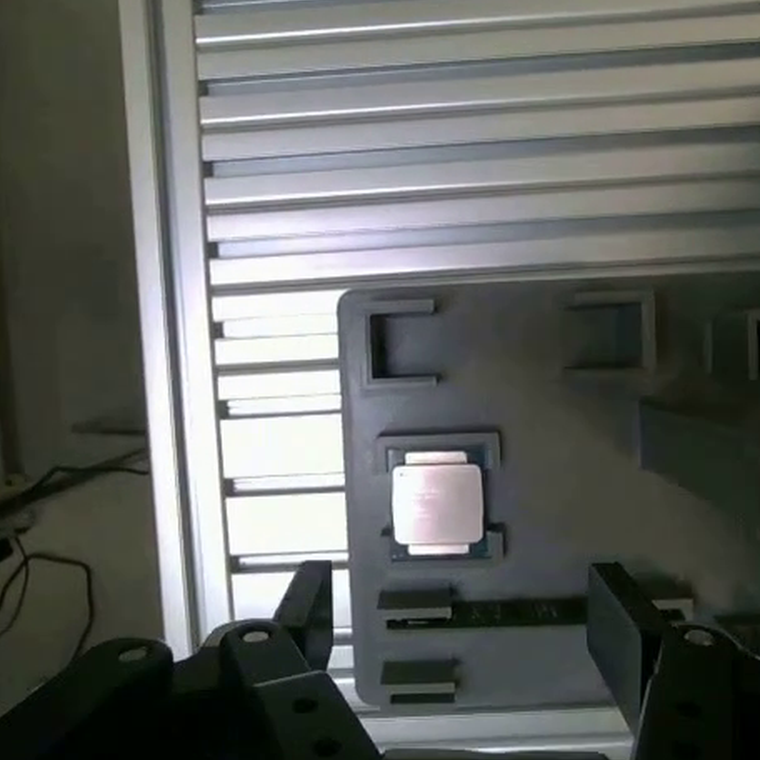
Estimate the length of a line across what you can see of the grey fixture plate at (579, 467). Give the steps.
True size: about 20.2 cm
Edge pixels: (562, 281), (578, 702)
Size in the image = sqrt((578 - 562)^2 + (702 - 281)^2) = 421 px
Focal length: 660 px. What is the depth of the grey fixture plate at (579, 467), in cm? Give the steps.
Distance = focal length * true size / size in the image = 660 * 20.2 / 421 = 31.7 cm
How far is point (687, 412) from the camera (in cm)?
31.0
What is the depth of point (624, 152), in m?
0.312
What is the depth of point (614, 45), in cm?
30.9
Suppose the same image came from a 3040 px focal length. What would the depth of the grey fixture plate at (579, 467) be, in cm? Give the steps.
Distance = focal length * true size / size in the image = 3040 * 20.2 / 421 = 145.9 cm
